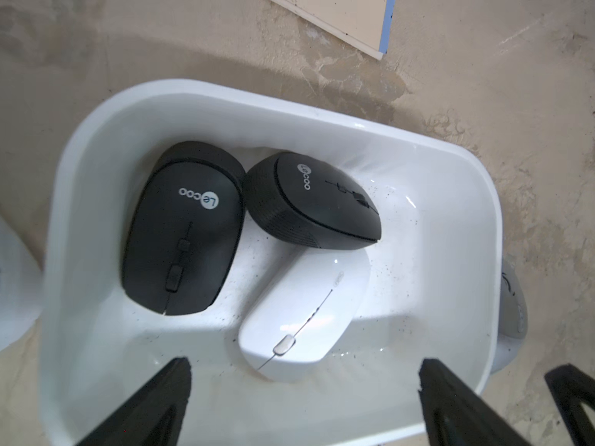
Query: How far does the TCP still need to travel forward to reach the level of the rounded black plastic mouse near 305,201? A rough figure will do.
Result: Approximately 8 cm.
Query: How far should I advance the hand so its fingertips are level with the white mouse near 295,323? A rough figure will do.
Result: Approximately 6 cm.
Query: I'm trying to aim at the rounded black plastic mouse near 305,201 — tell me the sideways and up/down shift. A rough figure will do.
Result: 0 cm to the left; 3 cm up.
